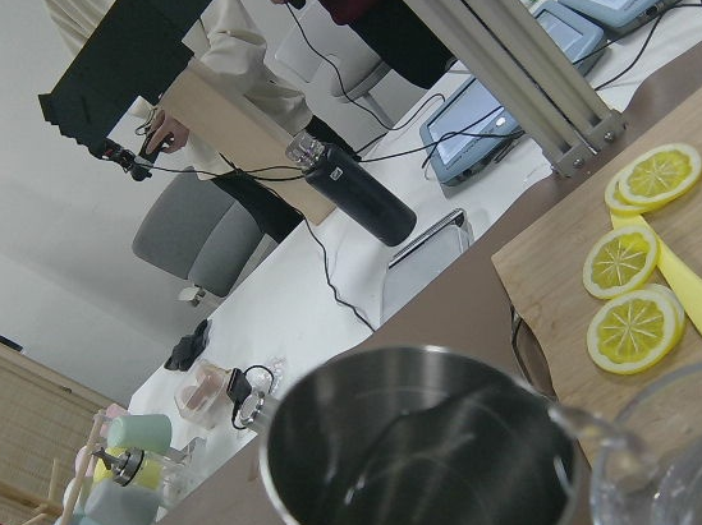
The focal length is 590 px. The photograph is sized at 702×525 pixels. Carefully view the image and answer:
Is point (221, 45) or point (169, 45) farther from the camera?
point (221, 45)

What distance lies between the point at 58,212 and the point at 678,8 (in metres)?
2.431

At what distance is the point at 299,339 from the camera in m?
1.016

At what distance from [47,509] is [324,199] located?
783mm

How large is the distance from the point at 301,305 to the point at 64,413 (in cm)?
130.7

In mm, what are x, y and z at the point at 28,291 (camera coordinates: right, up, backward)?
(-1442, -132, -2656)

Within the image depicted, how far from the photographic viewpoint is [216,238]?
7.868ft

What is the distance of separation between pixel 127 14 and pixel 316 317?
601 millimetres

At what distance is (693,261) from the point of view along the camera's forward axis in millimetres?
378

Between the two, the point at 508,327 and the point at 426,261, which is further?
the point at 426,261

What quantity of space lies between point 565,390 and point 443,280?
223 millimetres

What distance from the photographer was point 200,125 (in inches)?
43.92

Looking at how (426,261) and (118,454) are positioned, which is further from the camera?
(118,454)

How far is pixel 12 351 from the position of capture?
1.987 m

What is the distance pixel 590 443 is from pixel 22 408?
1968 mm

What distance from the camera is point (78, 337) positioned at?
2.806 metres

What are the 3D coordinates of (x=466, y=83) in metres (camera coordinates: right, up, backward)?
(0.196, 0.304, -1.009)

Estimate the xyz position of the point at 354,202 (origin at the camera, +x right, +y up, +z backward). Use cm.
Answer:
(0.6, 9.0, -88.7)

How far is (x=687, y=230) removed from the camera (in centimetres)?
39.4

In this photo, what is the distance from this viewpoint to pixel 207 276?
2339 millimetres

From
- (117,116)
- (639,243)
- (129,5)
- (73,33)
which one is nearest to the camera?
(639,243)

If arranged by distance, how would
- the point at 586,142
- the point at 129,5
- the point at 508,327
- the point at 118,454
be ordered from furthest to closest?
the point at 129,5 > the point at 118,454 > the point at 586,142 > the point at 508,327

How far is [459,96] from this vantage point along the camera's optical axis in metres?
1.015
